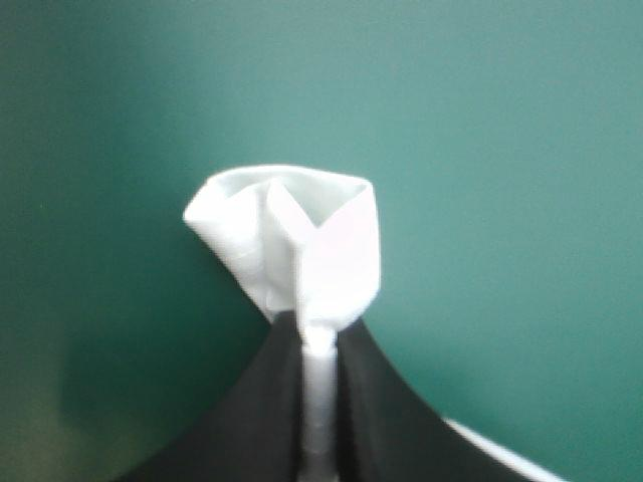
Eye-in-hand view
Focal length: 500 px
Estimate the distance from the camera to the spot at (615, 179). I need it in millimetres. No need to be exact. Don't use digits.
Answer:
one hundred forty millimetres
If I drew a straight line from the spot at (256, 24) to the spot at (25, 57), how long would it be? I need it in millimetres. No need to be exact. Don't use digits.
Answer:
fifty-six millimetres
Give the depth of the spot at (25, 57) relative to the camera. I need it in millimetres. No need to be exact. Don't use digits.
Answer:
one hundred twenty-one millimetres
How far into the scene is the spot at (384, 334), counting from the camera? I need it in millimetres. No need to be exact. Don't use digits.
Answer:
one hundred thirty millimetres
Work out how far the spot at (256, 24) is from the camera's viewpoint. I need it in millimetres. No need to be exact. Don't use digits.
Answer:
one hundred twenty-nine millimetres
